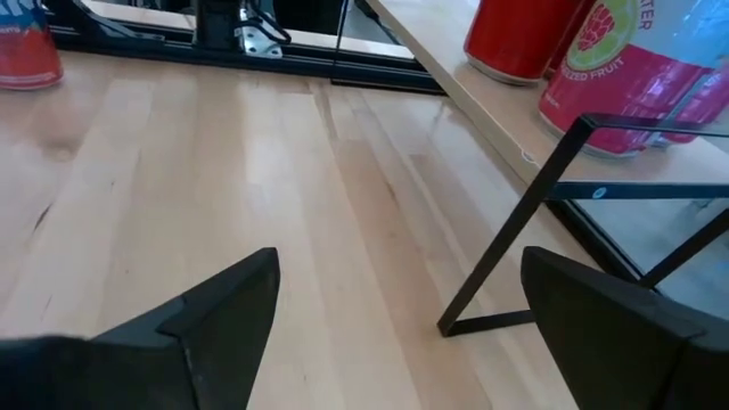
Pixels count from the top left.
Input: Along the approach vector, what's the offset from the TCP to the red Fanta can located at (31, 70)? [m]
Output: about 0.278m
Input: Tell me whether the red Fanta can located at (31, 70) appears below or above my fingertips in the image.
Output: above
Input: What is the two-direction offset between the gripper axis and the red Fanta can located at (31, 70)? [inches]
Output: 13.0in to the left, 2.0in up
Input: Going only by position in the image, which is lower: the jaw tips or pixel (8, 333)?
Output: pixel (8, 333)
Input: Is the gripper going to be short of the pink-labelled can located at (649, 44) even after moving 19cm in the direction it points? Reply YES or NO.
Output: NO
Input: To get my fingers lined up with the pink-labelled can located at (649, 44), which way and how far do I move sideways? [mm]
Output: 122mm to the right
